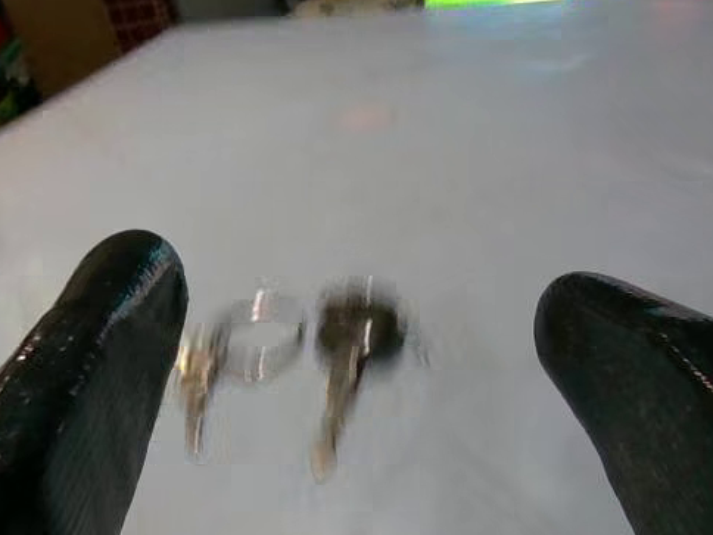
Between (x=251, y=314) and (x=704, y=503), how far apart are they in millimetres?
236

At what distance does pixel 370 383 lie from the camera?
9.48 inches

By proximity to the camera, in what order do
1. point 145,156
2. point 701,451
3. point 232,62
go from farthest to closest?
point 232,62
point 145,156
point 701,451

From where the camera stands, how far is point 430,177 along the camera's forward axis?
0.39 meters

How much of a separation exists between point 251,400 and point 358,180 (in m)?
0.20

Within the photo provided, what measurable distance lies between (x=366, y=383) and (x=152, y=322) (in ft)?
0.53

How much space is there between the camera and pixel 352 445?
0.22 metres

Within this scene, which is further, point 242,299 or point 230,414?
point 242,299

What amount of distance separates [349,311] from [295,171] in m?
0.18

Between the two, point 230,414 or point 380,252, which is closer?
point 230,414

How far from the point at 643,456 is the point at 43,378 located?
7.4cm

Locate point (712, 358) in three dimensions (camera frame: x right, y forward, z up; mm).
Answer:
(41, 71, -10)

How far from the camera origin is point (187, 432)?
0.23 meters

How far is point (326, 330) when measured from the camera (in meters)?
0.27

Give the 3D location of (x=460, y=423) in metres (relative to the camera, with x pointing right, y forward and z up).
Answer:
(0.037, 0.219, -0.056)

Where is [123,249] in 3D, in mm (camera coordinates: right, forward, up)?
(-36, 91, 3)

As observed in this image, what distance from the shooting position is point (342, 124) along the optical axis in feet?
1.59

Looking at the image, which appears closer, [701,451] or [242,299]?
[701,451]

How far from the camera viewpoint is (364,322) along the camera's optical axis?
0.888ft

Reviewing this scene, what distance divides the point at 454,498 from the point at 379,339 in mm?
81

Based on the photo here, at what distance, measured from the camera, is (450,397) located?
0.23 metres

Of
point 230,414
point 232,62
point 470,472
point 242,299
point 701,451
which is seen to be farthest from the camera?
point 232,62

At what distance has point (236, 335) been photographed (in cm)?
27.7
